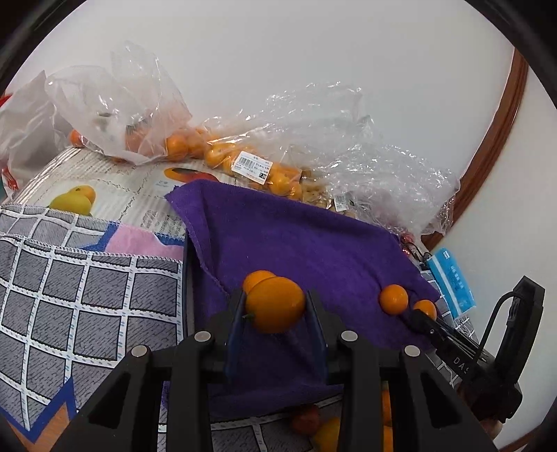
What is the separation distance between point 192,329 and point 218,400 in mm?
56

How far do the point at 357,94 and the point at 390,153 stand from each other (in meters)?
0.114

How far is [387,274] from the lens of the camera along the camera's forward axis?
0.997 ft

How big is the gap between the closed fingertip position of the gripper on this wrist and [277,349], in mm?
51

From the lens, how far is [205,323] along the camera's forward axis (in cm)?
13.7

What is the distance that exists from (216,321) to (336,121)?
35.8 centimetres

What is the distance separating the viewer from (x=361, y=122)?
0.360 meters

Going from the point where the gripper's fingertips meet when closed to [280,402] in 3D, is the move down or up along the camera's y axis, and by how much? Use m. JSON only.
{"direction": "down", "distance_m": 0.053}

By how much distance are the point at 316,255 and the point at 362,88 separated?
34.4 cm

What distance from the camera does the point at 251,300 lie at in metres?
0.110

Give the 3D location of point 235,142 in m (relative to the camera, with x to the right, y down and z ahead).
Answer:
(-0.061, -0.154, 0.301)

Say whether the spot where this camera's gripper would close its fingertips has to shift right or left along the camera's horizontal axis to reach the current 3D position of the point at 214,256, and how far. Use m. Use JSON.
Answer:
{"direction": "left", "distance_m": 0.053}

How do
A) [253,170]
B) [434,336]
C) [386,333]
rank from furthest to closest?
[253,170]
[386,333]
[434,336]

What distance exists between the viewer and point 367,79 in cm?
29.7

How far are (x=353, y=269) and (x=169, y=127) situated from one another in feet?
1.012

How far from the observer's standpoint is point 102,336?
0.096 metres

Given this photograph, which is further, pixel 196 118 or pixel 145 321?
pixel 196 118

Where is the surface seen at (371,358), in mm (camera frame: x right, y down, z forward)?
(33, 40, 61)

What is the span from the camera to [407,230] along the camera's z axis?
44.2cm

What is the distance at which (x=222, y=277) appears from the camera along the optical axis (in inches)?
6.90

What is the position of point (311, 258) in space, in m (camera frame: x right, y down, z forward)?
(0.043, 0.020, 0.248)

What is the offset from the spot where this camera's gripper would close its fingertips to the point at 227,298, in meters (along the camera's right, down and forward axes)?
(-0.035, 0.007, 0.019)

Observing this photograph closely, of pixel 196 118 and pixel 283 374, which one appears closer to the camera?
pixel 283 374

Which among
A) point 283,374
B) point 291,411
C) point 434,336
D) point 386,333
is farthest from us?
point 386,333

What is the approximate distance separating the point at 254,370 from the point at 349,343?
8.9cm

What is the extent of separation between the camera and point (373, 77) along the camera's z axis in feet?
0.964
